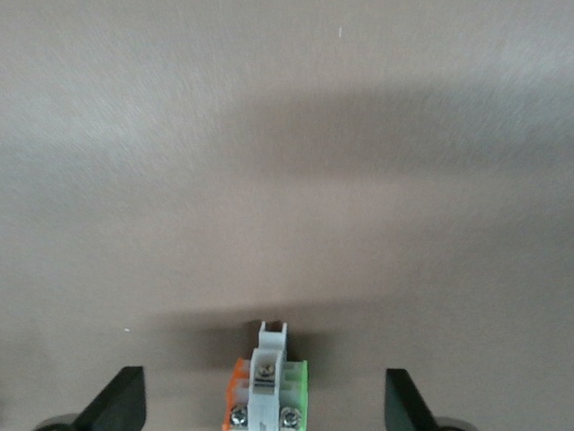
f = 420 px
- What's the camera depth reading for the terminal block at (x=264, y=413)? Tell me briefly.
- 144 millimeters or so.
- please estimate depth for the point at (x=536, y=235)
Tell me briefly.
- Maybe 166 millimeters.
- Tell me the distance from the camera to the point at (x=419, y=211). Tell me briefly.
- It's about 165 millimeters away.
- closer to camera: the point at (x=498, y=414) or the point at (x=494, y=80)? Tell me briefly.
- The point at (x=494, y=80).
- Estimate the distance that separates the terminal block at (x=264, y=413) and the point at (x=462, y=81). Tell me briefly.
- Just about 141 millimeters.
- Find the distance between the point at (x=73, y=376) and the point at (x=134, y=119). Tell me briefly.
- Looks like 119 millimeters.
